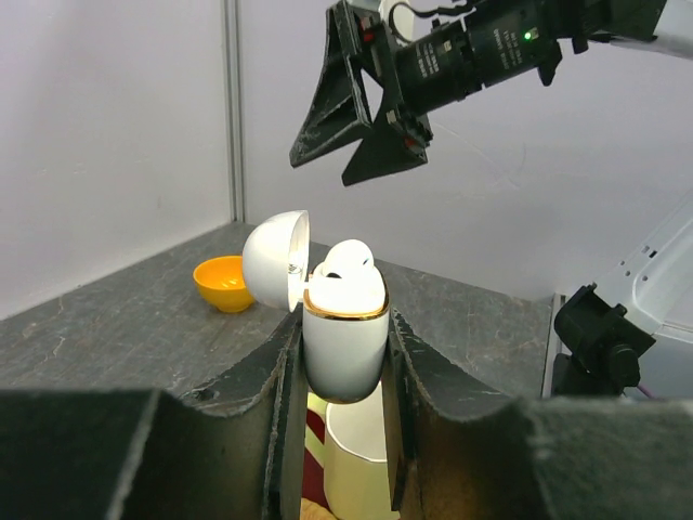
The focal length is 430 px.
In this image, the depth of the spot at (345, 258) is roughly 12.6 cm.
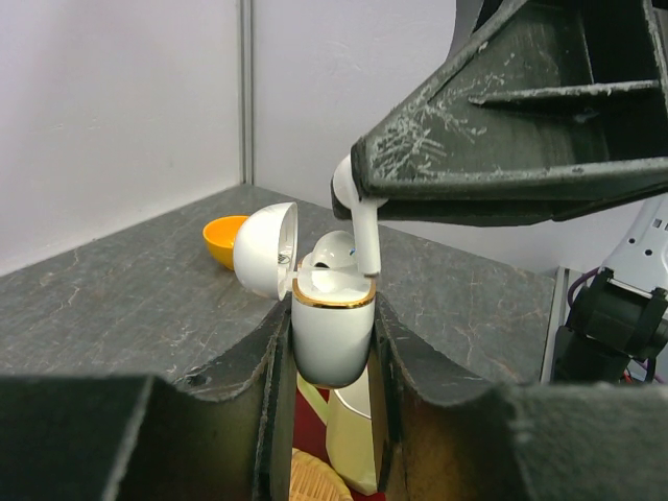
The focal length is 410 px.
In this image, the depth of the spot at (488, 106) is roughly 10.1 cm.
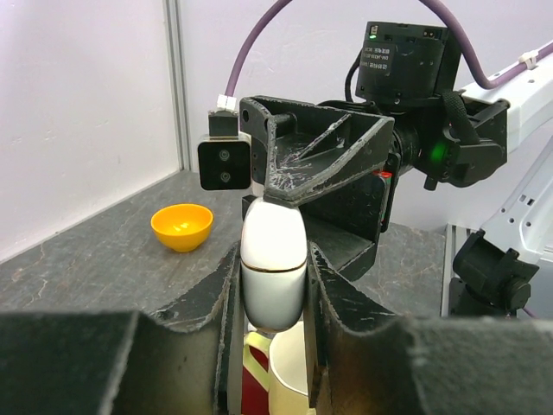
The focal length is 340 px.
In this image, the depth of the spot at (287, 354) is roughly 33.6 cm.
